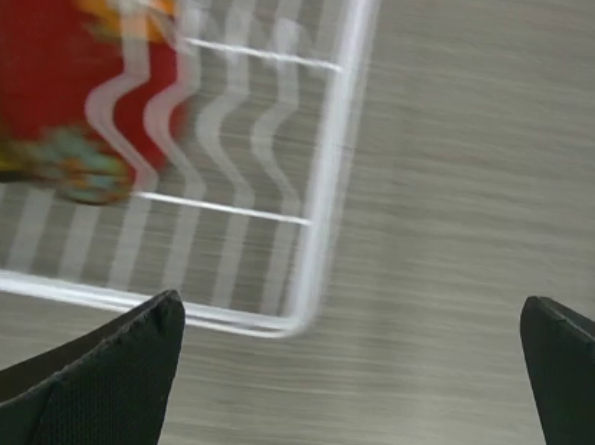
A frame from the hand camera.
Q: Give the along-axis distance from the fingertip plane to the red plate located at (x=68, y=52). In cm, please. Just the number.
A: 17.4
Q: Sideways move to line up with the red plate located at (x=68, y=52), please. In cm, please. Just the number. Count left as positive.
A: 14.8
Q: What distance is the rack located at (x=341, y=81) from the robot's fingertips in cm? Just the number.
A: 27.9
